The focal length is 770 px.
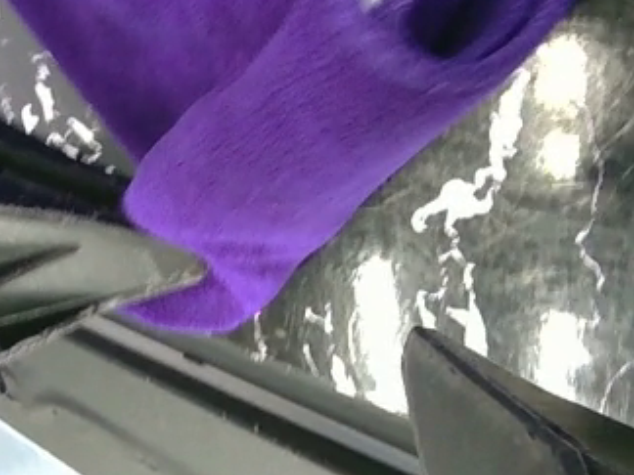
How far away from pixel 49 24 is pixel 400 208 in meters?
0.122

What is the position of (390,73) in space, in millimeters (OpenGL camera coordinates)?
(13, 29, -140)

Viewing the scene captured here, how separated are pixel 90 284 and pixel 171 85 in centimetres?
6.1

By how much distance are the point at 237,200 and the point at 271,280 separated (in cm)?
4.0

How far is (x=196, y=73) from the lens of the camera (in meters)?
0.206

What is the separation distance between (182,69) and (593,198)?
0.359 ft

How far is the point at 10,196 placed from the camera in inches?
7.15

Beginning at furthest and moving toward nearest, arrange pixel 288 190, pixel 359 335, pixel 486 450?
1. pixel 359 335
2. pixel 288 190
3. pixel 486 450

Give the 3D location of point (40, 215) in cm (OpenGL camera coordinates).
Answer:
(-6.8, 0.5, -18.2)

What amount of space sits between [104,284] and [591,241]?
0.391 ft

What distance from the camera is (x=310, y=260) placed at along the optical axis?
0.744 ft

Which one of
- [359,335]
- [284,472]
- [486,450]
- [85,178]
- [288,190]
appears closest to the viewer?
[486,450]

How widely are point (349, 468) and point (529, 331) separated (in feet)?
0.358

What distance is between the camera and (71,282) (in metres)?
0.199

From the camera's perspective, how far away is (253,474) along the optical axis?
0.313 m

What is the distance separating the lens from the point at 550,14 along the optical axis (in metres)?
0.136

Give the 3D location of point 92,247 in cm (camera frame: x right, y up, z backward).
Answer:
(-5.8, -0.3, -19.2)

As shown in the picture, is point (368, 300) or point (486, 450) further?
point (368, 300)

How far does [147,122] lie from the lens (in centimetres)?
22.7

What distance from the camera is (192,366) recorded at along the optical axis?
0.312m

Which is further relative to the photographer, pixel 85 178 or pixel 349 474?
pixel 349 474

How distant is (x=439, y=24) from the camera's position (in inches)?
5.70
